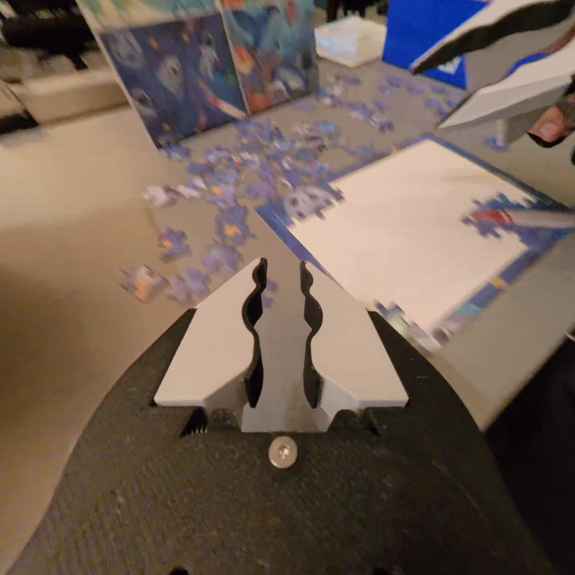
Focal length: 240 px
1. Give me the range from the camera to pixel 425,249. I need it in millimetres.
It's roughly 243 millimetres from the lens.
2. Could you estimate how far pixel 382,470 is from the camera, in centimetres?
Somewhere near 4.7 centimetres.
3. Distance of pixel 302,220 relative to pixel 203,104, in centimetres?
Roughly 23.2 centimetres in a straight line.
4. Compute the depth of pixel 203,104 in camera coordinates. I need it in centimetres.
33.1 centimetres.
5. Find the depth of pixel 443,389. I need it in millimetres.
About 67 millimetres from the camera.
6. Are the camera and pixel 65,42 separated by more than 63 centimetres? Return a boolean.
True
